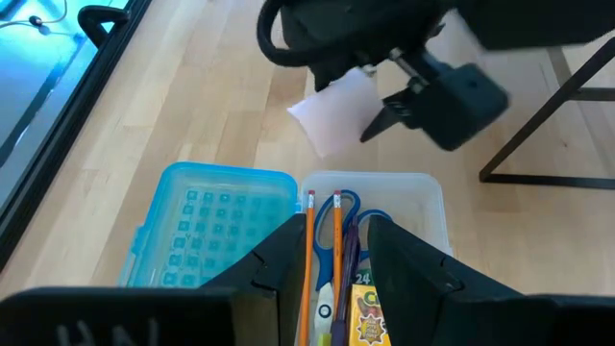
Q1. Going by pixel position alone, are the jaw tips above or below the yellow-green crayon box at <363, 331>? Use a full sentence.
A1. In the picture, the jaw tips are above the yellow-green crayon box at <363, 331>.

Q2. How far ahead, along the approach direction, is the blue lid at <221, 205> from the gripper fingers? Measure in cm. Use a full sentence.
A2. The forward distance from the fingertips along the tool axis to the blue lid at <221, 205> is 19.7 centimeters.

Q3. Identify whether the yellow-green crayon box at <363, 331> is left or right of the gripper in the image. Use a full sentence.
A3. With respect to the fingers, the yellow-green crayon box at <363, 331> is located on the right.

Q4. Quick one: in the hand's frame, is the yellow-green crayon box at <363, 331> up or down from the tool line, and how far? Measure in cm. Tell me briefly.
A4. Move the gripper 13.8 centimeters down.

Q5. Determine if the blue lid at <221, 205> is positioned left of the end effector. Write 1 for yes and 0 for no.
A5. 1

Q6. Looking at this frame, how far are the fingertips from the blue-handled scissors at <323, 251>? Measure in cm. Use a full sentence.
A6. The straight-line distance between the gripper tips and the blue-handled scissors at <323, 251> is 19.2 centimeters.

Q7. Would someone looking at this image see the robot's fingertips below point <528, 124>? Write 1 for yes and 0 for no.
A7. 1.

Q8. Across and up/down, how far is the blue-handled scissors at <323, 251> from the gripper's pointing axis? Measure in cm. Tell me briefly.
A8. Move the gripper 0.2 centimeters right and 11.2 centimeters down.

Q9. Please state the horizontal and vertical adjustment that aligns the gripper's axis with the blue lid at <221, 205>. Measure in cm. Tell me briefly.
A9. Move the gripper 10.3 centimeters left and 8.3 centimeters down.

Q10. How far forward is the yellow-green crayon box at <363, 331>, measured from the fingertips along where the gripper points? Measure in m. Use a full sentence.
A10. The fingertips would draw level with the yellow-green crayon box at <363, 331> after a forward move of 0.088 meters.

